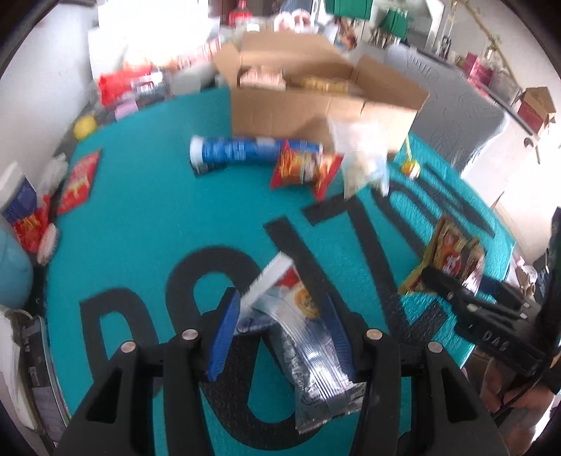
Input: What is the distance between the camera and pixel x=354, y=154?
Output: About 20.1 cm.
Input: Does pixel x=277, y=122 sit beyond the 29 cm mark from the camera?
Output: No.
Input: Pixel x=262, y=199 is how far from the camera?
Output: About 20.8 cm.
